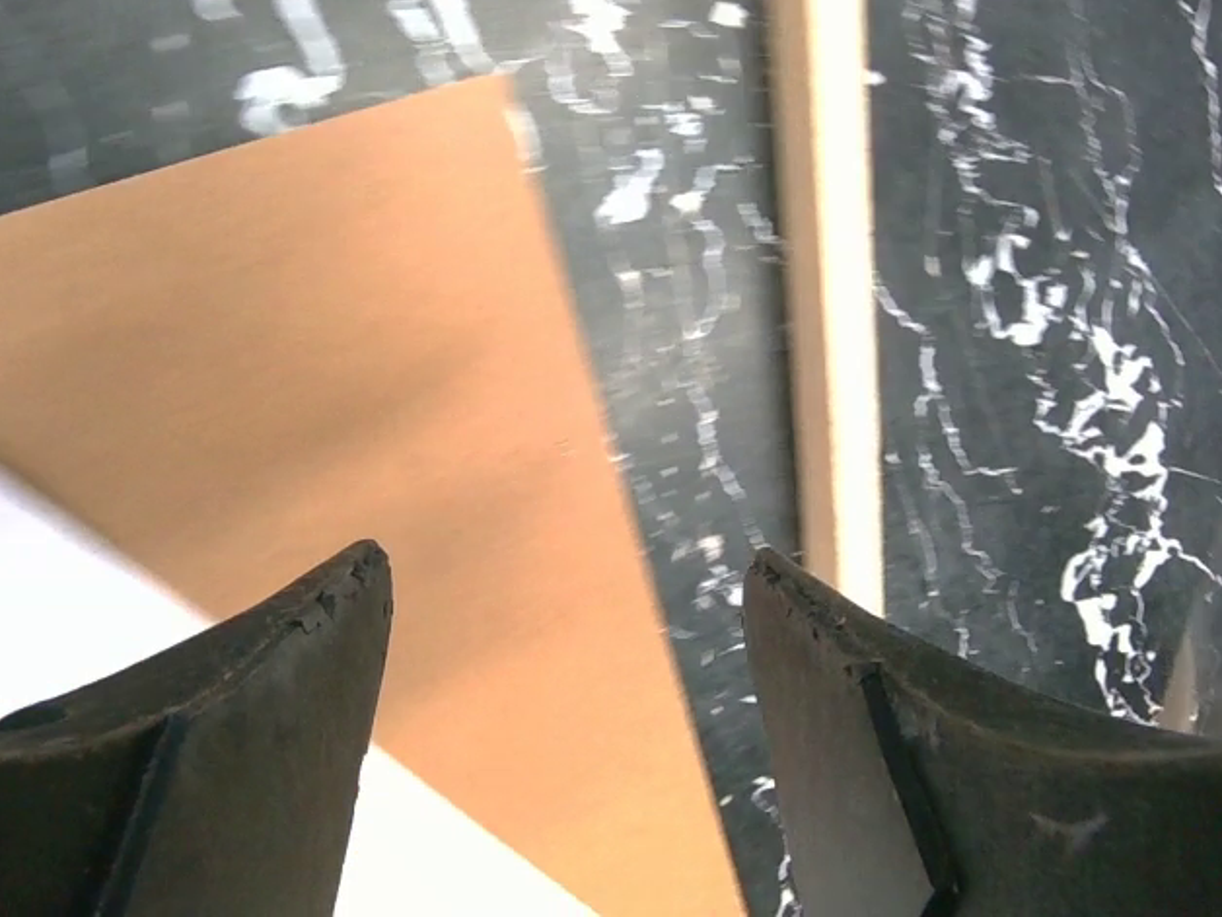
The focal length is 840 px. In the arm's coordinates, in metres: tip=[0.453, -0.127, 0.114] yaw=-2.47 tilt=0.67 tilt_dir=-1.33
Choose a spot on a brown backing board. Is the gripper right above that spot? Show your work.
Brown backing board: at (250, 343)
Where the gripper would land: (466, 437)
Gap right in the image ≈ -0.053 m
Gap up in the image ≈ 0.028 m
Image right, in the arm's axes = (cos(yaw), sin(yaw)) = (cos(-2.47), sin(-2.47)) = (-0.783, -0.622)
Image up, in the arm's axes = (-sin(yaw), cos(yaw)) = (0.622, -0.783)
Move = gap right × image right + gap up × image up = -0.053 × (-0.783, -0.622) + 0.028 × (0.622, -0.783) = (0.059, 0.011) m
New position = tip + move = (0.453, -0.127) + (0.059, 0.011) = (0.512, -0.116) m
Length of the move = √(0.059² + 0.011²) = 0.060 m
Lined up (within 0.02 m)? 0.060 ≥ 0.02, so no
